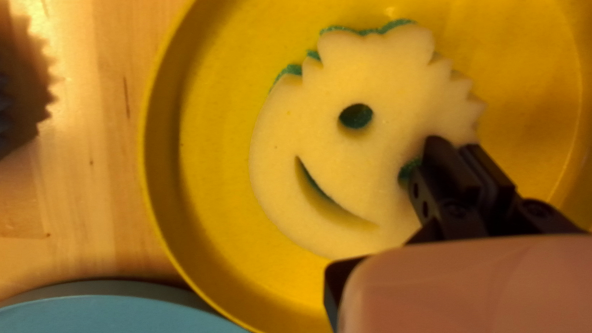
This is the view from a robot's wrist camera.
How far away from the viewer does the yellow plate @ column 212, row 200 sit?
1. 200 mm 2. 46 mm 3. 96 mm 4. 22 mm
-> 1
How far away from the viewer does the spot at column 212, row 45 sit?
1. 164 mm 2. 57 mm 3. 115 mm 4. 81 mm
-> 1
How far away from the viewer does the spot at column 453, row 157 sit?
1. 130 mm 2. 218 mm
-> 1
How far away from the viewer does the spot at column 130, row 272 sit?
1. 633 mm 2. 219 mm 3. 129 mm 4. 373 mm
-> 2
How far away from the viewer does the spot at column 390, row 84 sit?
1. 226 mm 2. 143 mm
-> 2
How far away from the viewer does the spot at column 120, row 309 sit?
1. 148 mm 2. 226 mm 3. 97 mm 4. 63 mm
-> 2
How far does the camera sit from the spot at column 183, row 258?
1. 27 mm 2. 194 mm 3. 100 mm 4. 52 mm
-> 2
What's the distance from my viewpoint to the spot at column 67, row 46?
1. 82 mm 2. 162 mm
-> 2
